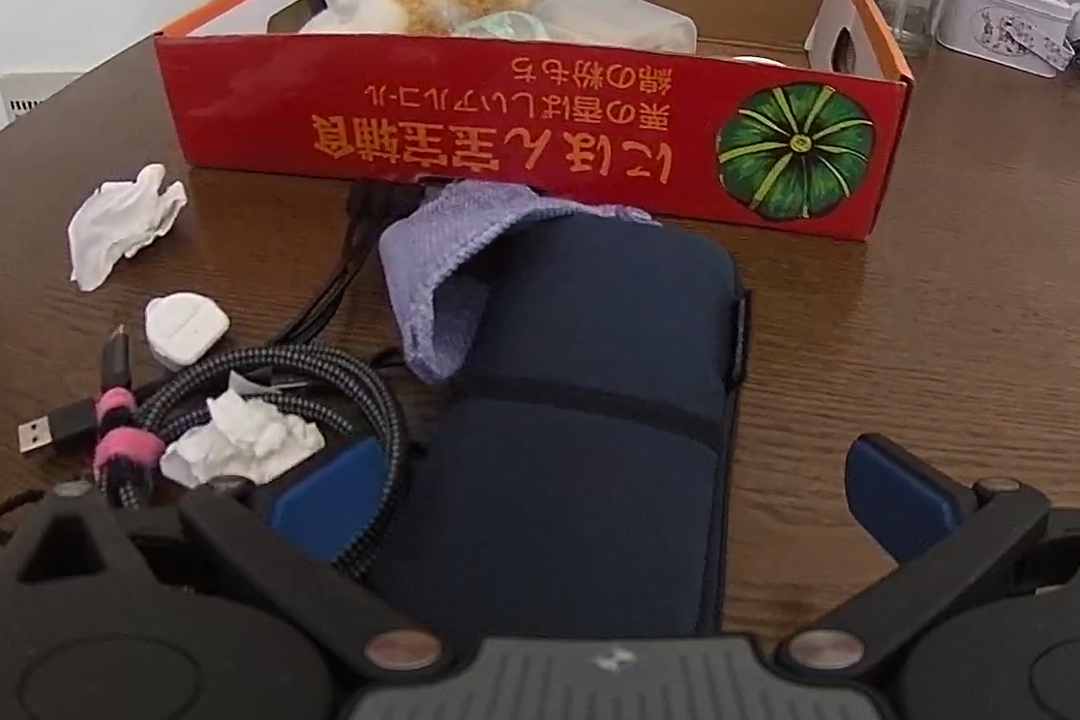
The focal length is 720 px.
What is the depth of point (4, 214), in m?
0.279
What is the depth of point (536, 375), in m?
0.165
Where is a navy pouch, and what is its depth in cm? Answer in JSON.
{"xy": [570, 489], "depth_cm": 14.6}
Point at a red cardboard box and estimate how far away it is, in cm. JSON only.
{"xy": [710, 135], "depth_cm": 26.1}
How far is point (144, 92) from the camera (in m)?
0.397
